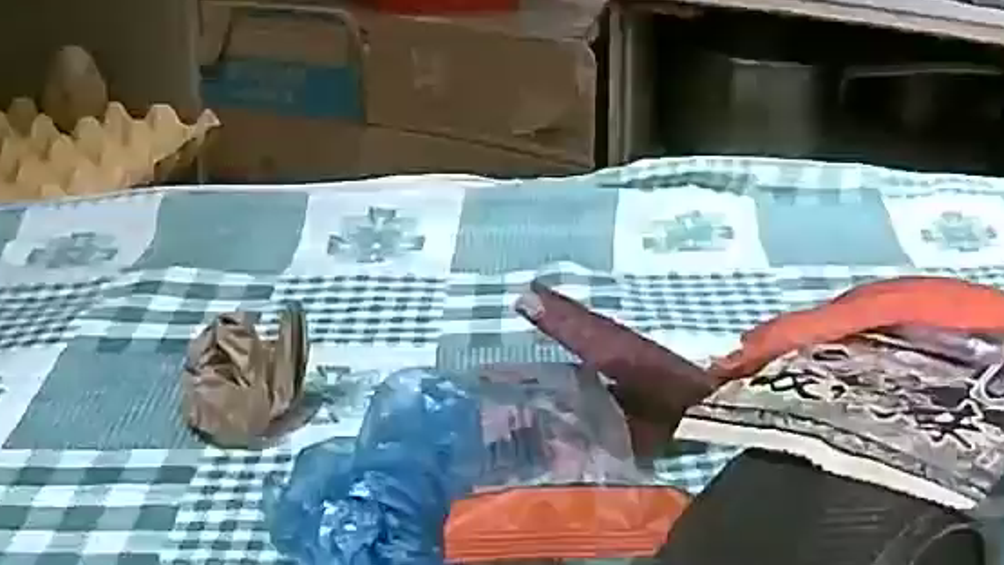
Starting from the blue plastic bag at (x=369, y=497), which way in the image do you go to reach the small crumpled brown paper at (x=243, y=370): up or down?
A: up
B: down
A: up

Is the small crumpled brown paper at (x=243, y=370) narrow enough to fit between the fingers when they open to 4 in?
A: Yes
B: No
A: Yes

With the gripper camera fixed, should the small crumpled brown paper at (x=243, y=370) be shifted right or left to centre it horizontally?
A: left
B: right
B: right

